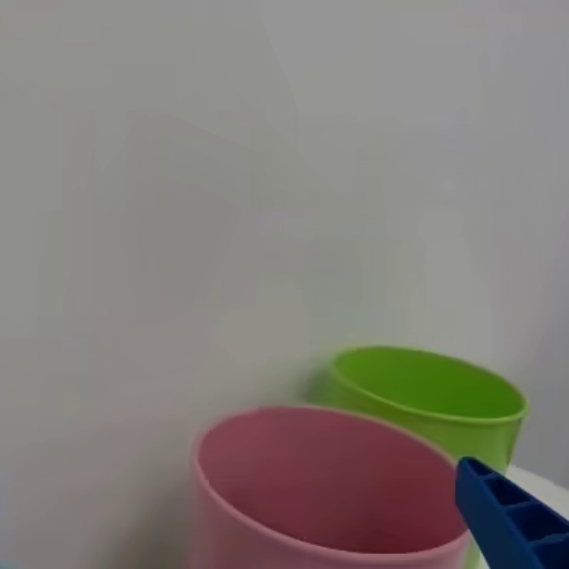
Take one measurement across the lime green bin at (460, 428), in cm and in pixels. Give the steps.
Physical span ~ 16.1 cm
Edge pixels: (333, 359), (517, 432)
Span in pixels = sqrt((517 - 333)**2 + (432 - 359)**2) = 198 px
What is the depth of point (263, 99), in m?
0.426
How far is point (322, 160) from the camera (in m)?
0.483
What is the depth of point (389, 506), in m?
0.410
